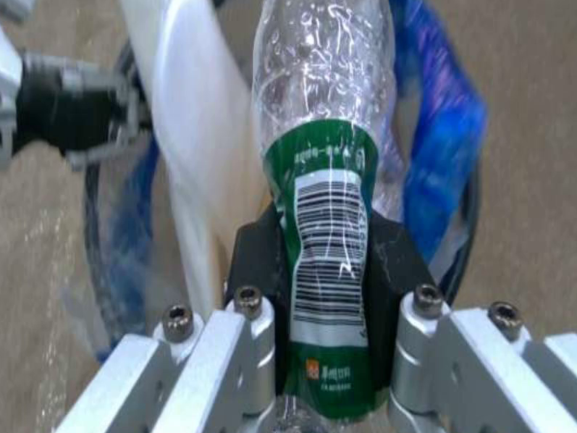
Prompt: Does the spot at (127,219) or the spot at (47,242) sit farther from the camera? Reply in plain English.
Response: The spot at (47,242) is more distant.

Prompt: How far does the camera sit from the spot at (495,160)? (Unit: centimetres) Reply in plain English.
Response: It's roughly 66.3 centimetres from the lens.

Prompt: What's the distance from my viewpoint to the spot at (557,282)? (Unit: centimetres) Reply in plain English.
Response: 56.9 centimetres.

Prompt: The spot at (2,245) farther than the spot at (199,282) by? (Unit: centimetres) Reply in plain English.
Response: The gap is 40.0 centimetres.

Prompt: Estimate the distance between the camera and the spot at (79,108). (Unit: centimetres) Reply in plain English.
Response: The spot at (79,108) sits about 18.8 centimetres away.

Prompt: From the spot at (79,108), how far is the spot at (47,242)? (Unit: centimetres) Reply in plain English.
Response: It's about 53.3 centimetres.

